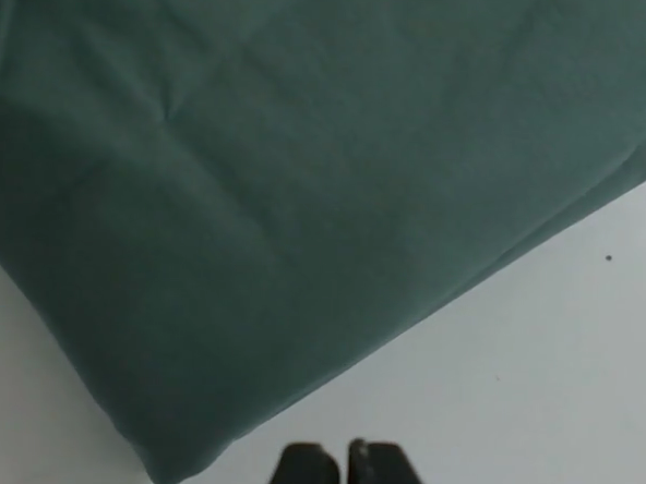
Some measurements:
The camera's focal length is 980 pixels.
Prompt: What is the depth value of the spot at pixel column 362, row 312?
Response: About 33.4 cm.

Prompt: I need to know: is the spot at pixel column 236, row 157 nearer the camera than the spot at pixel column 468, row 309 is?
Response: Yep.

Prompt: In the actual world, the spot at pixel column 94, row 228 is how far from the spot at pixel column 362, row 312?
Response: About 9.3 cm.

Prompt: Say the depth of the spot at pixel column 254, row 407.
Response: About 32.9 cm.

Prompt: Estimate the distance that separates the spot at pixel column 189, row 351 and the spot at pixel column 254, row 407.
Response: About 2.9 cm.

Prompt: i need the depth for the spot at pixel column 189, row 351
Response: About 32.4 cm.

Prompt: How far are the spot at pixel column 7, row 446 and the spot at pixel column 236, row 157 from each other?
Response: About 13.4 cm.

